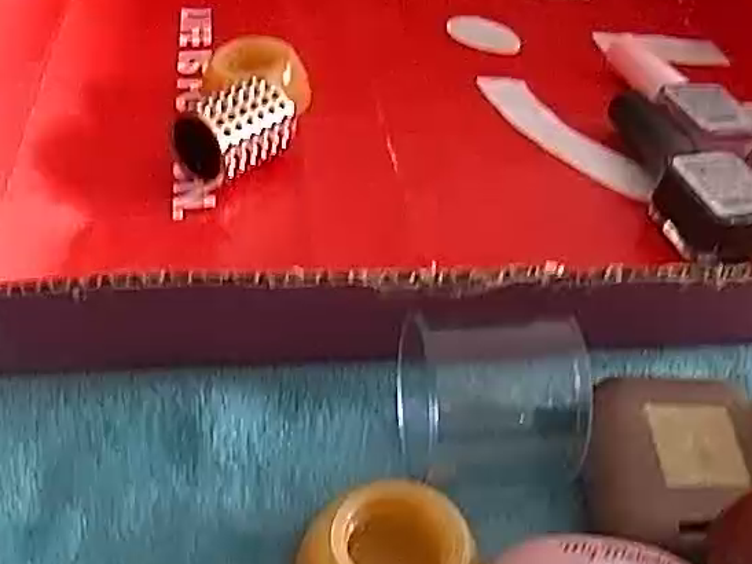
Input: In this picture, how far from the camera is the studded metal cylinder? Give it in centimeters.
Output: 23.7
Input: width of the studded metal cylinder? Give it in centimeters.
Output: 2.5
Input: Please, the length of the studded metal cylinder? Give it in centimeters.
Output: 3.9
